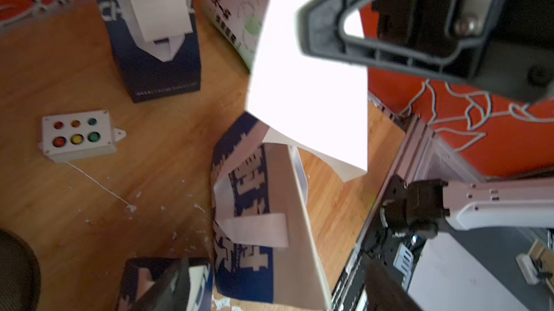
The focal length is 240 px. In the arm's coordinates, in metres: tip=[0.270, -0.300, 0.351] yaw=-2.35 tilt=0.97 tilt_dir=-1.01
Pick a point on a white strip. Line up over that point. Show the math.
White strip: at (131, 207)
Going straight down, the gripper lands at: (209, 268)
Gap right in the image ≈ -0.130 m
Gap up in the image ≈ 0.080 m
Image right, in the arm's axes = (cos(yaw), sin(yaw)) = (cos(-2.35), sin(-2.35)) = (-0.703, -0.711)
Image up, in the arm's axes = (-sin(yaw), cos(yaw)) = (0.711, -0.703)
Move = gap right × image right + gap up × image up = -0.130 × (-0.703, -0.711) + 0.080 × (0.711, -0.703) = (0.148, 0.036) m
New position = tip + move = (0.270, -0.300) + (0.148, 0.036) = (0.418, -0.264) m
Length of the move = √(0.148² + 0.036²) = 0.152 m
Lined up before the move (within 0.02 m)? 0.152 ≥ 0.02, so no
